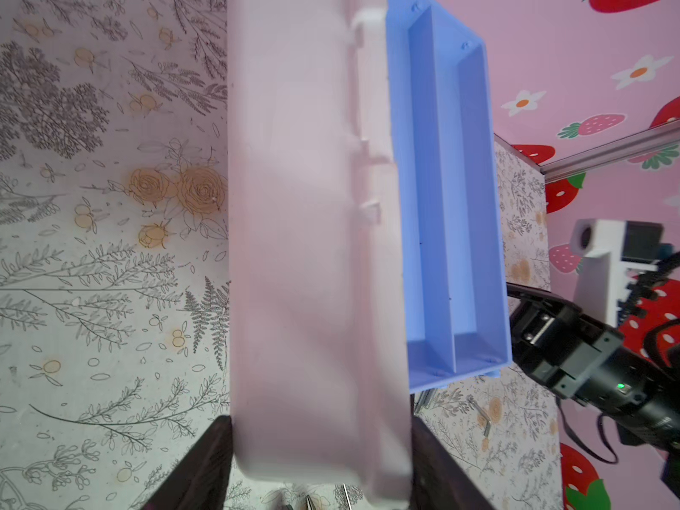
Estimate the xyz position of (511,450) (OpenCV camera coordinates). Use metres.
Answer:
(0.296, 0.317, 0.504)

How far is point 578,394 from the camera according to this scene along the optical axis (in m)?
0.260

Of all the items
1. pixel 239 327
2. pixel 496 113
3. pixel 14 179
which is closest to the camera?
pixel 239 327

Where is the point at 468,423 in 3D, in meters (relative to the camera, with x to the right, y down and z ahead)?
(0.195, 0.242, 0.441)

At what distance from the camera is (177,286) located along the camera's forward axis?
9.06 inches

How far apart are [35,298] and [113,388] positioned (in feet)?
0.258

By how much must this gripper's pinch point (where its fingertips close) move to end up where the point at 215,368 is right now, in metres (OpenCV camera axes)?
(-0.102, 0.039, 0.148)

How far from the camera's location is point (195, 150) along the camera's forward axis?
253 millimetres

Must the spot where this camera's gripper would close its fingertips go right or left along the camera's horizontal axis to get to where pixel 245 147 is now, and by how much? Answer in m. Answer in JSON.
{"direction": "left", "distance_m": 0.020}

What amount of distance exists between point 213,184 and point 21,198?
0.129m

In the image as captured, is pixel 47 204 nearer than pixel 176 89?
Yes

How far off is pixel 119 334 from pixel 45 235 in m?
0.081

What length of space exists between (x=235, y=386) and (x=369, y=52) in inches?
3.87

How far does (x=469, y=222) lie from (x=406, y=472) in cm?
16.9

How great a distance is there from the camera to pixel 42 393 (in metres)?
0.173

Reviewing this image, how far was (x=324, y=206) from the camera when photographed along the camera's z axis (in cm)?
8.1

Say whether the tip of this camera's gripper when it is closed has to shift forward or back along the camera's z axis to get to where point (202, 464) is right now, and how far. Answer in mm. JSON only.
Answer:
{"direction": "back", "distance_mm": 25}

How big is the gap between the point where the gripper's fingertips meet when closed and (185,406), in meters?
0.188

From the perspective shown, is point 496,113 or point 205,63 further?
point 496,113

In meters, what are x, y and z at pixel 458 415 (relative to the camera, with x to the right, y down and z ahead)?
(0.175, 0.224, 0.428)

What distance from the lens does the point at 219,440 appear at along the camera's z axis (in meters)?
0.076

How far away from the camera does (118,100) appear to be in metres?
0.222

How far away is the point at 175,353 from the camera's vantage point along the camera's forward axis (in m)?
0.223

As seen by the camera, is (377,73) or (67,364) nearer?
(377,73)

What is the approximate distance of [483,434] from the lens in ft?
1.508

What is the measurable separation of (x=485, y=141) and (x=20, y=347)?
335mm

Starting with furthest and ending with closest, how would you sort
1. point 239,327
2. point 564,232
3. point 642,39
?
point 564,232
point 642,39
point 239,327
